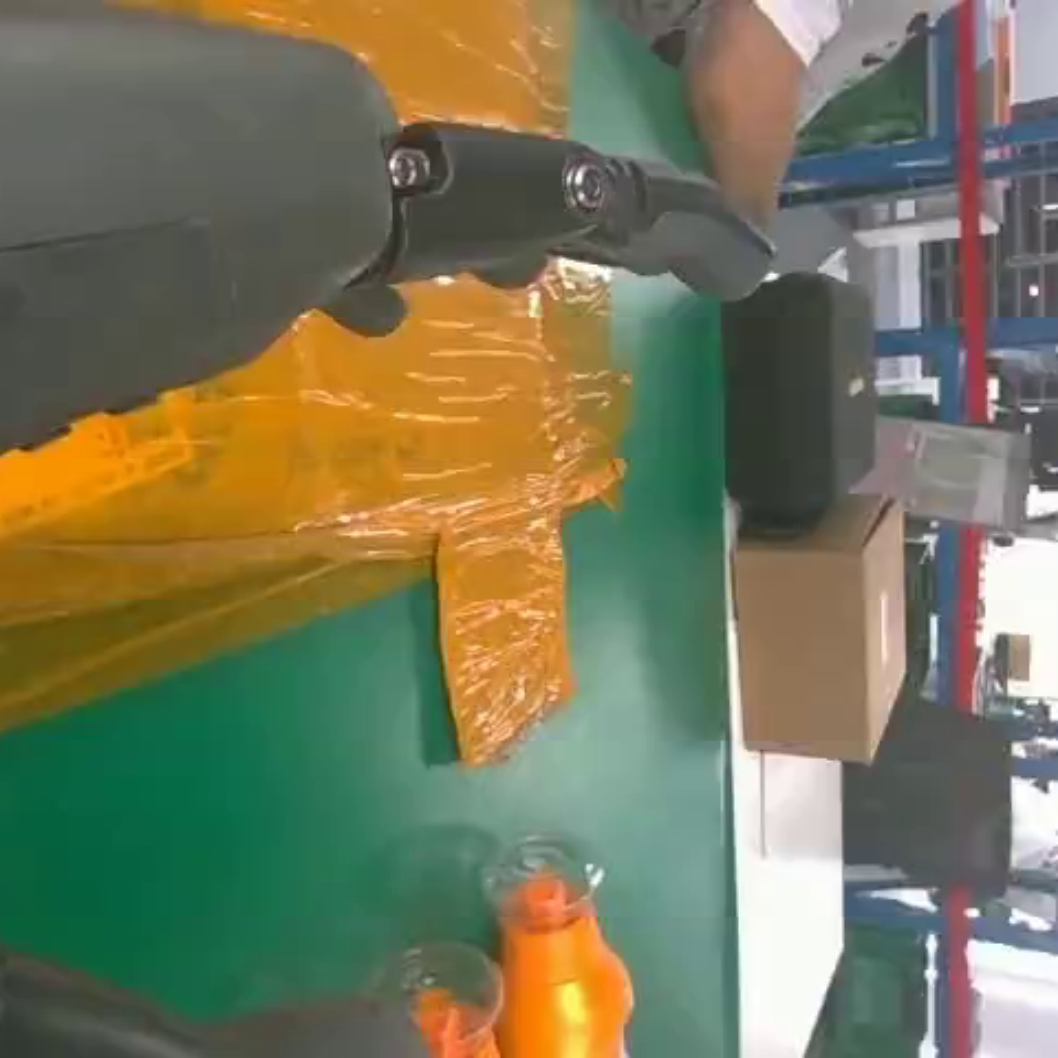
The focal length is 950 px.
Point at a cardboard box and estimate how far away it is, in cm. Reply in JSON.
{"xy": [821, 589], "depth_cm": 83.9}
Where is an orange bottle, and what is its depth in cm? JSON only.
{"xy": [567, 975], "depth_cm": 46.8}
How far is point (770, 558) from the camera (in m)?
0.849
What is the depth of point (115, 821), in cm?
29.2
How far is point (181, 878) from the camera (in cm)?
31.5
